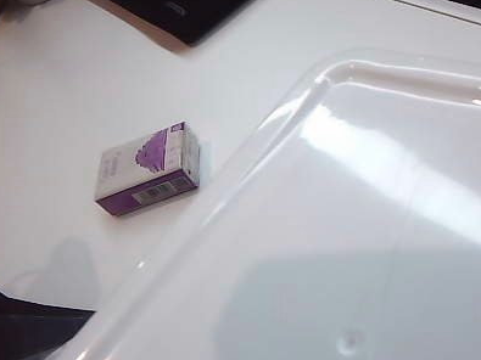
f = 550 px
A ruler laid along the white-and-purple box would read about 8 cm.
